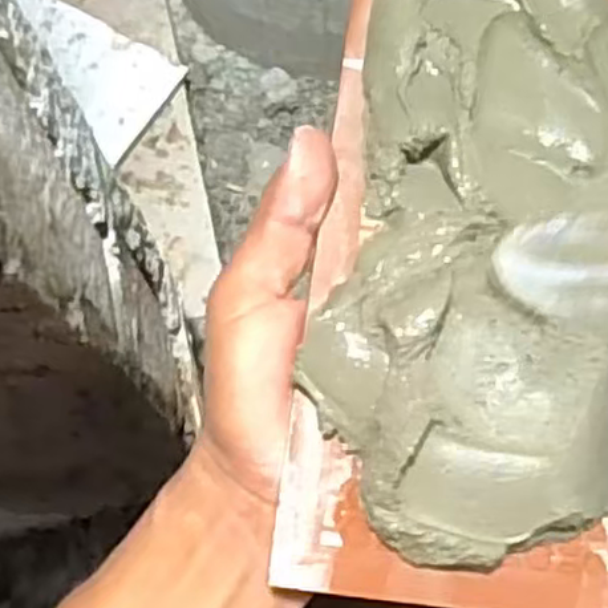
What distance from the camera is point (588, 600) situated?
287 millimetres

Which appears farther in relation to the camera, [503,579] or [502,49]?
[502,49]

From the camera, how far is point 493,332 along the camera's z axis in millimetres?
291

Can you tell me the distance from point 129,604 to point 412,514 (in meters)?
0.093

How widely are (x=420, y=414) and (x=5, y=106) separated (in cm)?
15.4

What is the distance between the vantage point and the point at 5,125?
0.270 m

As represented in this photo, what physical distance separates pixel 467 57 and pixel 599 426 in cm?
13.7

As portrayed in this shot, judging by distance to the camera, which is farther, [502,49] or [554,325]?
[502,49]

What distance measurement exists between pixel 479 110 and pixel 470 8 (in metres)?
0.040

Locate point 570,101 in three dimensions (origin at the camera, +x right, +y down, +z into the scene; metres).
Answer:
(0.100, -0.076, 0.330)

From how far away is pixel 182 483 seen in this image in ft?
0.999

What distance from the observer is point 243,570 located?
29.5 centimetres

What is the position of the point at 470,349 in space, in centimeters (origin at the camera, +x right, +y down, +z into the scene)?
(5.4, 1.4, 29.0)

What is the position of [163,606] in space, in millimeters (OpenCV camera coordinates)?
(-43, 93, 291)

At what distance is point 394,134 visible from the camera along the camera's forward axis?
30.6 cm

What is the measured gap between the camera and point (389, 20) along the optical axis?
33.0 centimetres

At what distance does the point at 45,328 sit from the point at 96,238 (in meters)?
0.091

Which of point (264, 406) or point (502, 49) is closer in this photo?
point (264, 406)

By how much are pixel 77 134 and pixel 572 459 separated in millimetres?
221

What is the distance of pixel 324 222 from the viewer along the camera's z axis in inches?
12.39

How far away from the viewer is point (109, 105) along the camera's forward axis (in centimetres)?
71.5
